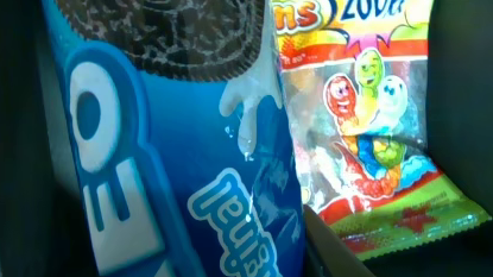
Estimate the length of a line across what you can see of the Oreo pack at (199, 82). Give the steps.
Actual size ≈ 3.8 cm
Edge pixels: (64, 103), (277, 71)
Apparent size = √((277 − 64)² + (103 − 71)²) = 215 px
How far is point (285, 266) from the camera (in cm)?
6.7
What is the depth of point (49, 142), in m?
0.158
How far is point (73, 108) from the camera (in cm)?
6.5
